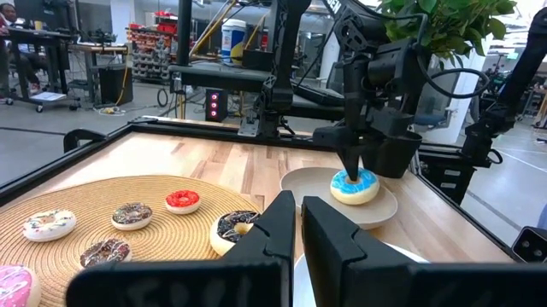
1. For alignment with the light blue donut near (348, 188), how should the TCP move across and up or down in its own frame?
It's 11.6 centimetres right and 16.5 centimetres down.
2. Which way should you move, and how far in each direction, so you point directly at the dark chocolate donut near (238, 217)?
Roughly 6.1 centimetres left and 14.6 centimetres down.
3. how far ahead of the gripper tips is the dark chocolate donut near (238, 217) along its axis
22.1 centimetres from the fingertips.
